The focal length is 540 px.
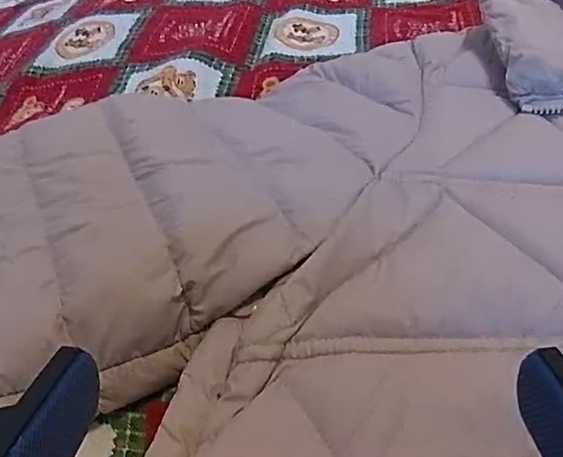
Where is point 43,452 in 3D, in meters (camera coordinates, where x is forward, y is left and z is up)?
(0.086, 0.044, -0.041)

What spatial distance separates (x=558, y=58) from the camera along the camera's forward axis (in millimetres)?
259

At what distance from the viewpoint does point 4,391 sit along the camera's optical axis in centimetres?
17.1

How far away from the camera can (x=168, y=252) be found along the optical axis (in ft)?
0.66

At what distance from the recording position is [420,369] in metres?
0.16

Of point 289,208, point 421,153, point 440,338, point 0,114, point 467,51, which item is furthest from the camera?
point 0,114

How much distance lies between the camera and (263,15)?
42.6 centimetres

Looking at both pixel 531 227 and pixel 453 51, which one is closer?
pixel 531 227

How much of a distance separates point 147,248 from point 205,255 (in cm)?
2.4

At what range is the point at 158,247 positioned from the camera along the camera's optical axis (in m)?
0.20

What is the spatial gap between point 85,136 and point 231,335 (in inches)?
5.30

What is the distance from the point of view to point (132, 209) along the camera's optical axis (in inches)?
8.59

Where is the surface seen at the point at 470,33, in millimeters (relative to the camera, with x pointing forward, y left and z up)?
(322, -124, 127)

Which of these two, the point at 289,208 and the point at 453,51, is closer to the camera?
the point at 289,208

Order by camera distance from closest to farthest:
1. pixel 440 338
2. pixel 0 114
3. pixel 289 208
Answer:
pixel 440 338
pixel 289 208
pixel 0 114

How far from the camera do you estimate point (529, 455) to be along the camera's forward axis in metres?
0.13

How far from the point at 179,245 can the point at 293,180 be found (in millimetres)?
58

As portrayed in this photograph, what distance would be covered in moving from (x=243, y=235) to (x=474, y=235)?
0.293 feet

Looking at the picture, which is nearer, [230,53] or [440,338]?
[440,338]

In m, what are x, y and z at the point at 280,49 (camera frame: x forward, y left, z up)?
(0.385, 0.001, 0.132)

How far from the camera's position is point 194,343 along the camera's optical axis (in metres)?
0.20

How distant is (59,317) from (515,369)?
16.0 cm

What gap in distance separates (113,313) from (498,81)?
238 millimetres
